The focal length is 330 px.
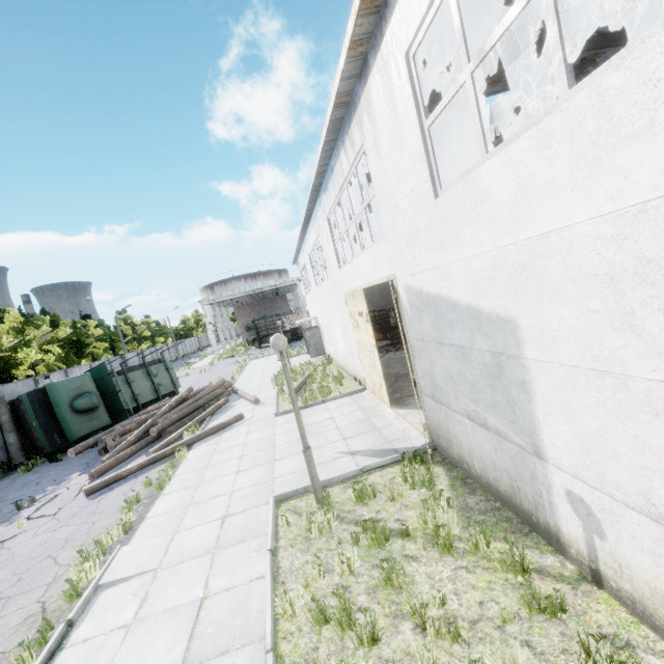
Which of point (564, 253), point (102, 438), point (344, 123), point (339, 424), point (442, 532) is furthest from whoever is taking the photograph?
point (102, 438)

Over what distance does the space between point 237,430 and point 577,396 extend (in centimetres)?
1139

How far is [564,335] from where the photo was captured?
3307mm

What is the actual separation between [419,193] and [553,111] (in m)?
2.56

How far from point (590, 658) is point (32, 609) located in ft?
26.1

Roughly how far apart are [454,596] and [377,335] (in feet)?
70.4

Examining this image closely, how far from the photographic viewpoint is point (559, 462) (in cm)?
383

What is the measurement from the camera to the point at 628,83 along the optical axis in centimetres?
227

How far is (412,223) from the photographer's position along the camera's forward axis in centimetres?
590

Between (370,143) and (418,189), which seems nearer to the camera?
(418,189)

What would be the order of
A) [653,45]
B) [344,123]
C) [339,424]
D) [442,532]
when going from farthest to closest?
[339,424] → [344,123] → [442,532] → [653,45]

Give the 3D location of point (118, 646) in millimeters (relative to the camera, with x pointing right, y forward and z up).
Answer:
(-2862, 4457, -4227)

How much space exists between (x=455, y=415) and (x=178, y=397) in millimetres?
13648

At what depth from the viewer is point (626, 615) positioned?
11.1 feet

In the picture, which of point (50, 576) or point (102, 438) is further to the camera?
point (102, 438)

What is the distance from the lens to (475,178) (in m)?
4.00

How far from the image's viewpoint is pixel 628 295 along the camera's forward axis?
262 centimetres

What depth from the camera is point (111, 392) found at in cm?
1681

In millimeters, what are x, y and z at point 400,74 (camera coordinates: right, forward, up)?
(1044, 5023, 3901)

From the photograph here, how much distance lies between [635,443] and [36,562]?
10.4 metres

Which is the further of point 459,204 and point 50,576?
point 50,576

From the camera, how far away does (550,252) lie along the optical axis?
3.23m

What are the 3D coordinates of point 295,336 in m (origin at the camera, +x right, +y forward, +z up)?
(-4.67, 42.06, -0.59)
